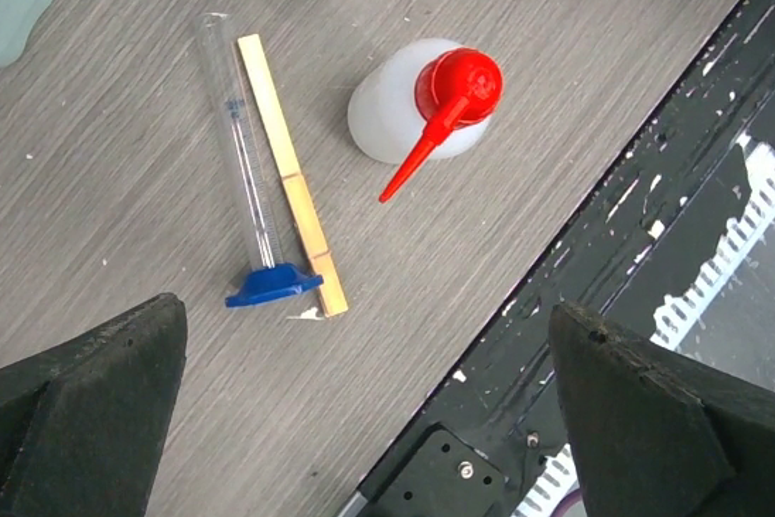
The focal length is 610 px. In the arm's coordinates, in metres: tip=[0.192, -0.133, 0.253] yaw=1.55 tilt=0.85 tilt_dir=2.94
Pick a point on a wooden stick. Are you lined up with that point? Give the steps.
Wooden stick: at (307, 221)
Going straight down, the gripper lands at: (296, 245)
Error right in the image ≈ 0.006 m
Error up in the image ≈ 0.015 m
Image right, in the arm's axes = (cos(yaw), sin(yaw)) = (cos(1.55), sin(1.55)) = (0.021, 1.000)
Image up, in the arm's axes = (-sin(yaw), cos(yaw)) = (-1.000, 0.021)
Move = error right × image right + error up × image up = 0.006 × (0.021, 1.000) + 0.015 × (-1.000, 0.021) = (-0.015, 0.006) m
Goal = tip + move = (0.192, -0.133) + (-0.015, 0.006) = (0.177, -0.127) m
Distance to move = √((-0.015)² + 0.006²) = 0.016 m
Lined up (within 0.02 m)? 0.016 < 0.02, so yes
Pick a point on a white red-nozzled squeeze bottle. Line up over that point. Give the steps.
White red-nozzled squeeze bottle: at (423, 101)
Going straight down, the gripper lands at: (296, 245)
Error right in the image ≈ 0.047 m
Error up in the image ≈ 0.070 m
Image right, in the arm's axes = (cos(yaw), sin(yaw)) = (cos(1.55), sin(1.55)) = (0.021, 1.000)
Image up, in the arm's axes = (-sin(yaw), cos(yaw)) = (-1.000, 0.021)
Move = error right × image right + error up × image up = 0.047 × (0.021, 1.000) + 0.070 × (-1.000, 0.021) = (-0.069, 0.048) m
Goal = tip + move = (0.192, -0.133) + (-0.069, 0.048) = (0.123, -0.085) m
Distance to move = √((-0.069)² + 0.048²) = 0.084 m
Lined up to begin with (within 0.02 m)? 0.084 ≥ 0.02, so no
